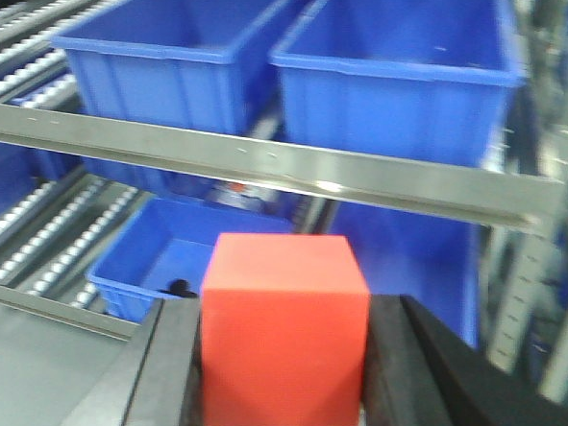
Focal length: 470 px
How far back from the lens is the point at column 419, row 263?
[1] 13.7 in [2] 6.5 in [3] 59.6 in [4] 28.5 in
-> 3
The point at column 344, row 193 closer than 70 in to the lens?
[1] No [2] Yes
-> 2
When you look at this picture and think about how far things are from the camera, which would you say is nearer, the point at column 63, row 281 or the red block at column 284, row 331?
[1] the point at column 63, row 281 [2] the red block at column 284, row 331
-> 2
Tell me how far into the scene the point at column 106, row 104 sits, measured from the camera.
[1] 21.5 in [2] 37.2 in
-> 2
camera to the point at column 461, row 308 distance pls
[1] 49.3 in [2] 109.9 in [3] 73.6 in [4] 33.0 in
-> 1
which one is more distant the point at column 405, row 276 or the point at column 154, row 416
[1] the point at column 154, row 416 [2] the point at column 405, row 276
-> 2
